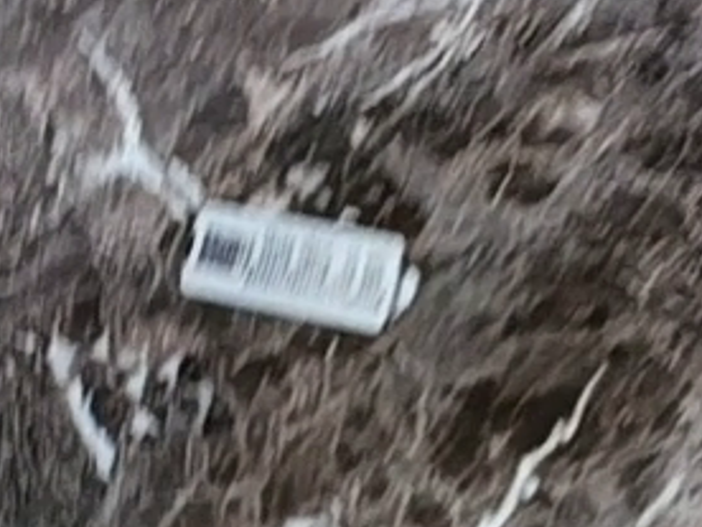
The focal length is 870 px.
### If you measured straight from the spot at pixel <64, 250> to the spot at pixel <240, 294> with a ruler, what would you get?
1. 10.5 cm
2. 5.3 cm
2.

### Say the depth of the spot at pixel <64, 250>.
1. 14.4 cm
2. 8.8 cm
3. 38.3 cm
4. 23.5 cm
4.

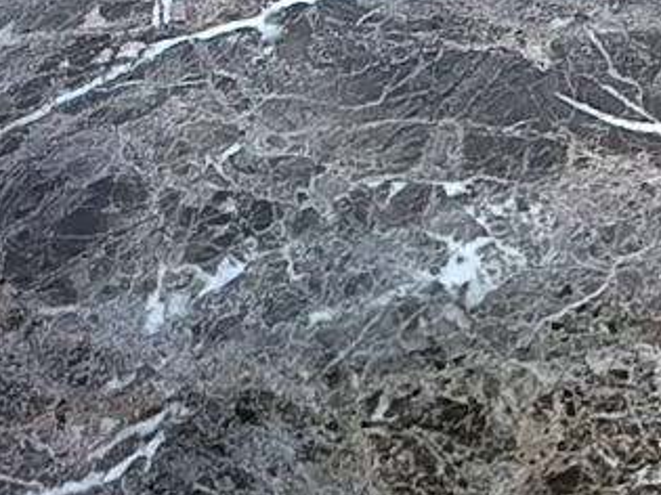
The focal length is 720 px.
### If you measured straight from the spot at pixel <607, 22> to the spot at pixel <557, 80> with a ruler, what would you get?
1. 2.6 cm
2. 9.9 cm
3. 5.1 cm
3.

### Say the depth of the spot at pixel <380, 389>.
1. 45.9 cm
2. 85.9 cm
3. 24.6 cm
4. 13.1 cm
3.

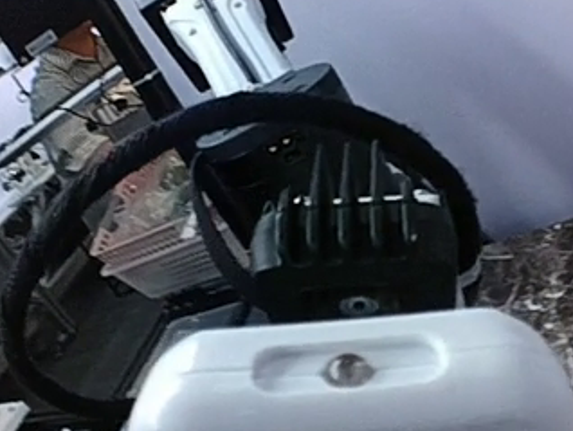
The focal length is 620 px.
### If you measured straight from the spot at pixel <409, 8> to the spot at pixel <211, 55> with a ruler, what would you get?
1. 51.2 cm
2. 33.7 cm
3. 77.9 cm
4. 22.1 cm
2.

### Say the depth of the spot at pixel <409, 8>.
1. 33.2 cm
2. 63.2 cm
2.

